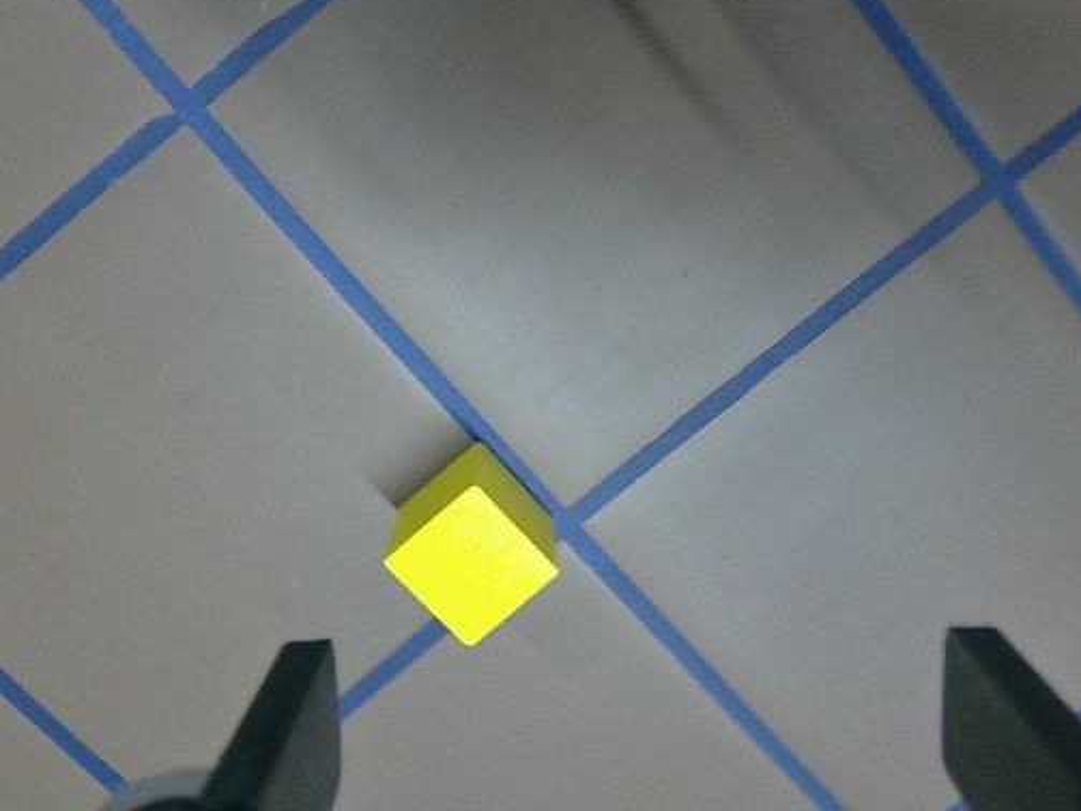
The width across the block at <471, 551> works out to 6.6 centimeters.
From where the picture was taken, the block at <471, 551> is about 39.0 centimeters away.
